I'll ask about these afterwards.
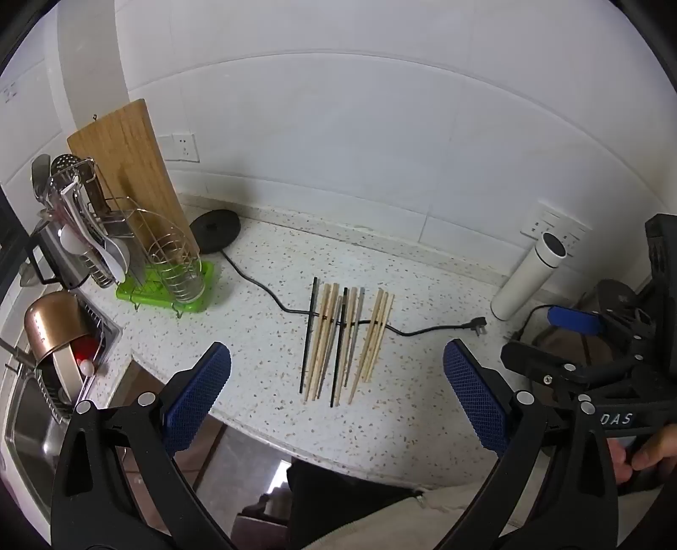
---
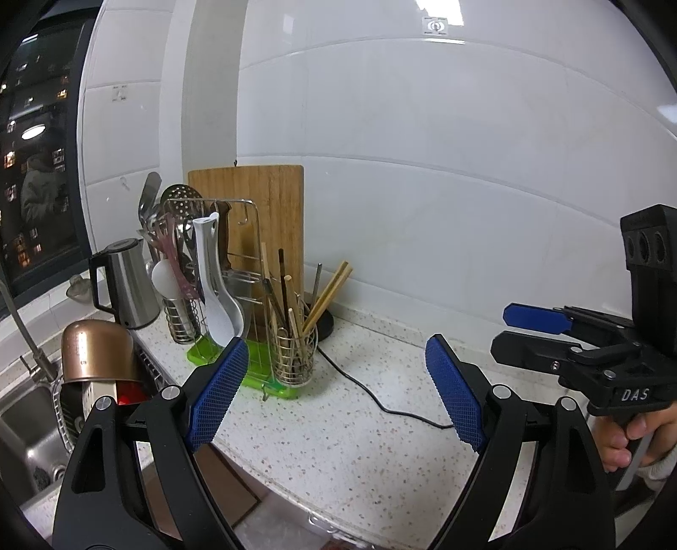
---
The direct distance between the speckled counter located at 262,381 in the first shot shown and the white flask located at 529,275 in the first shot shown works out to 0.532 metres.
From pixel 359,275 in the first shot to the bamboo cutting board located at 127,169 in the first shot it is 0.519 metres.
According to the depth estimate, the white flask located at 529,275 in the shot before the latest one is 0.396 metres from the camera.
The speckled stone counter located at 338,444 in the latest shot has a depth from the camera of 0.393 metres.
